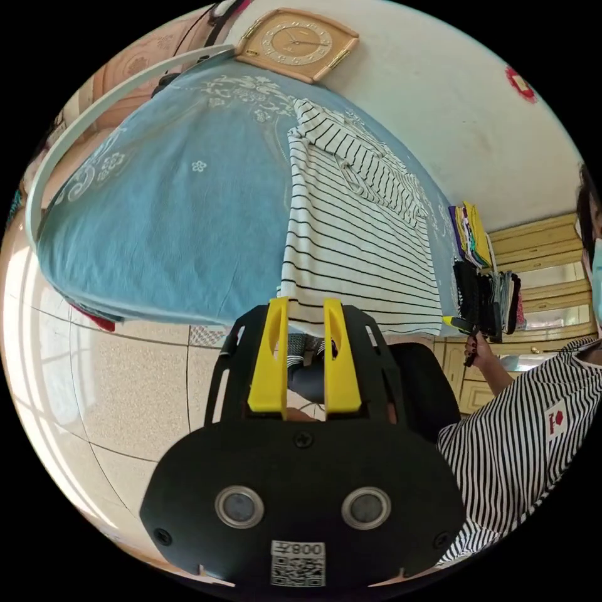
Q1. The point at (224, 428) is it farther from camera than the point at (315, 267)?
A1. no

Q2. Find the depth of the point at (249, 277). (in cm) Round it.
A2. 23 cm

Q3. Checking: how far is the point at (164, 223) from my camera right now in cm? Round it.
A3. 17 cm

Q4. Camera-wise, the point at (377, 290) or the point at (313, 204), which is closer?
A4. the point at (313, 204)

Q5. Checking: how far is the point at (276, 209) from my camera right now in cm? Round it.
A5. 26 cm

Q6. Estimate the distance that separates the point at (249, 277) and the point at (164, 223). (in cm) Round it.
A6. 14 cm

